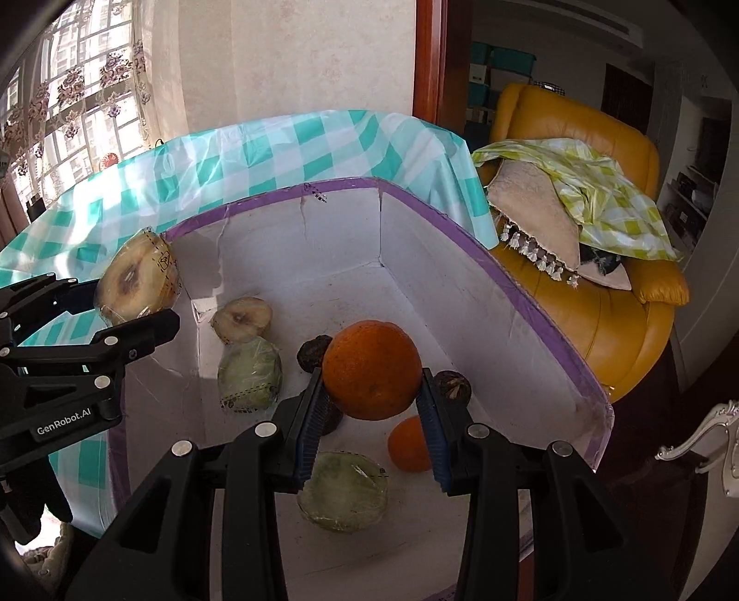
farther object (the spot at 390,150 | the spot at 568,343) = spot at 390,150
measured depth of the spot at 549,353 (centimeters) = 14
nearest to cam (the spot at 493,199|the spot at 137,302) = spot at 137,302
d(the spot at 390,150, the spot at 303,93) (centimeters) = 62
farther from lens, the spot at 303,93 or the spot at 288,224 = spot at 303,93
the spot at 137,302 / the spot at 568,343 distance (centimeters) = 23
